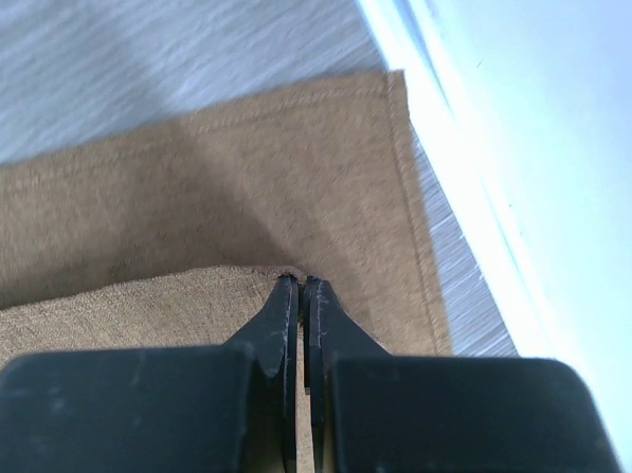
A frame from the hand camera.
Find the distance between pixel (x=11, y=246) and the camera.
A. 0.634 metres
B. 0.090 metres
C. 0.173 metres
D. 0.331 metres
C.

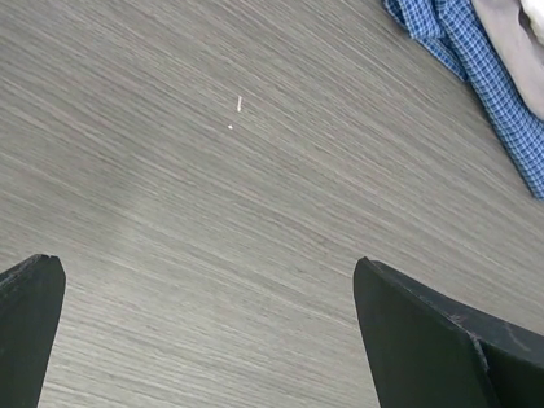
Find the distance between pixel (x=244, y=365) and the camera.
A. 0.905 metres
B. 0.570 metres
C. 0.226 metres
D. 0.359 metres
D.

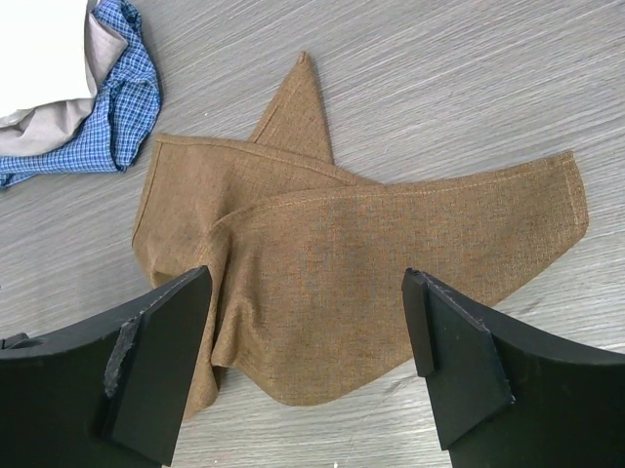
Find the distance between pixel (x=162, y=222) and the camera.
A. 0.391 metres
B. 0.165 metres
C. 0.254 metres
A.

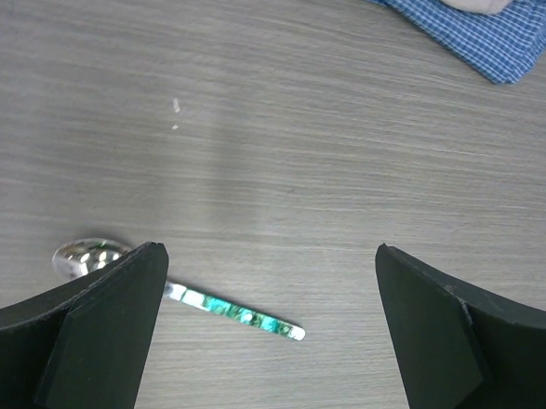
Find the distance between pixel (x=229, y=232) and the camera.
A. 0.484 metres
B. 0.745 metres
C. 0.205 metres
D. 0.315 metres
D.

